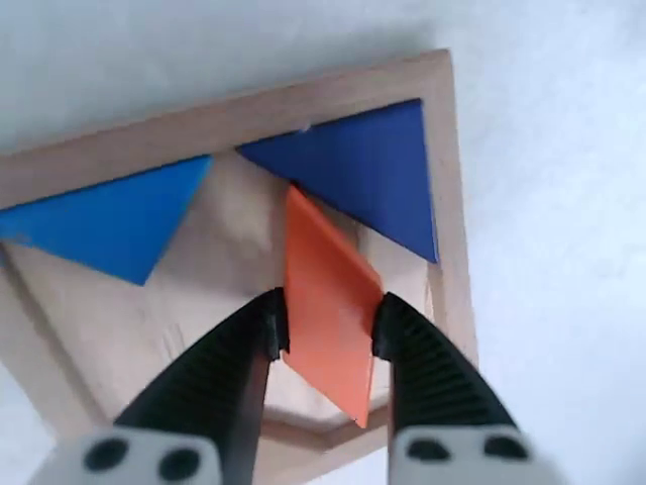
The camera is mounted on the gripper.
The range from the camera to the orange parallelogram seen at (323, 254) is 121 mm.
The point at (274, 295) sits 124 mm from the camera.
Between the tray seen at (304, 101) and the point at (411, 388), the one lying at greater depth is the tray seen at (304, 101).
The dark blue triangle seen at (363, 172) has a depth from the camera of 121 mm.
Of the point at (29, 232) and the point at (347, 398), the one farther from the camera is the point at (347, 398).
